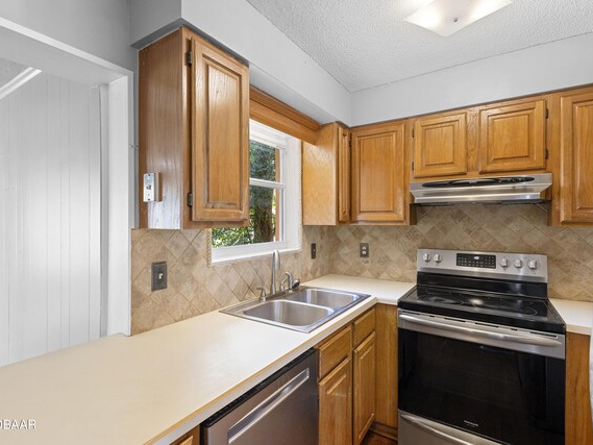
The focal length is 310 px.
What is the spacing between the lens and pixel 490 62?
2.03m

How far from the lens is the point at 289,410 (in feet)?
3.90

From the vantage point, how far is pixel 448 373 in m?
1.79

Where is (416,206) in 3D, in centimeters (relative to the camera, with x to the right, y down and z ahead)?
(92, -12, 243)

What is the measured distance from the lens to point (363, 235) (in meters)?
2.73

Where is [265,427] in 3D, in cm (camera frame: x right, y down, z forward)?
(-11, 71, 107)

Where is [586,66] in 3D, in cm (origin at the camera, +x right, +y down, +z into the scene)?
(161, -87, 180)

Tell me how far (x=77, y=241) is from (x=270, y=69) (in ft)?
4.27

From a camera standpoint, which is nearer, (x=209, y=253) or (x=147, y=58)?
(x=147, y=58)

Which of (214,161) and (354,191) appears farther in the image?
(354,191)

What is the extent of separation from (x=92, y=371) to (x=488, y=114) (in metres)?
2.46

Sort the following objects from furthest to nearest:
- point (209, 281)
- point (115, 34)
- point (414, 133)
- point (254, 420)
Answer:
point (414, 133) > point (209, 281) > point (115, 34) > point (254, 420)

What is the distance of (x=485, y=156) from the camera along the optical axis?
2.04m

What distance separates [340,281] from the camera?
2.53 metres

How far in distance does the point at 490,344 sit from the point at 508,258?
2.38 feet

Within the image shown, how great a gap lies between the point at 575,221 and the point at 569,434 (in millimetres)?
1084

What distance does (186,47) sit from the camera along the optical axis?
1197 millimetres

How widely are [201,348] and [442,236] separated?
1.94 m

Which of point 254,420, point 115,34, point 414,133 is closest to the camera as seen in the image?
point 254,420

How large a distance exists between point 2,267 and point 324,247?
2.46m

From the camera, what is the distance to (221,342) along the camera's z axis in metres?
1.27

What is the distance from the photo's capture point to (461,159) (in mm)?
2096
